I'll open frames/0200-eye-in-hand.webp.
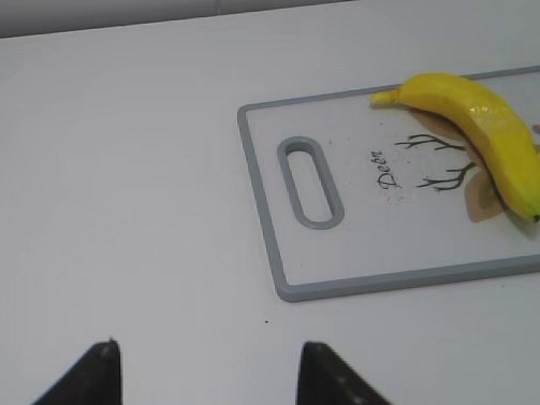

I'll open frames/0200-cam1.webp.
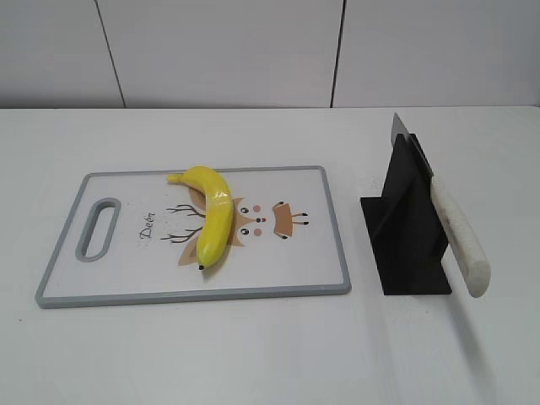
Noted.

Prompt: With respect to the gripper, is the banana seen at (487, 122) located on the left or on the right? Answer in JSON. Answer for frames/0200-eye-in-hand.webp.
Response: {"estimate": "right"}

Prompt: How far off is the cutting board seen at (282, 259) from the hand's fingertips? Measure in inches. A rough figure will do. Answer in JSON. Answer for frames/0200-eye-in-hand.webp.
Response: {"estimate_in": 12}

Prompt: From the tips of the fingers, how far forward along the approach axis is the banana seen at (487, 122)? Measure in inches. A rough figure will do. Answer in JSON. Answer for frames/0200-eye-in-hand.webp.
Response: {"estimate_in": 14}

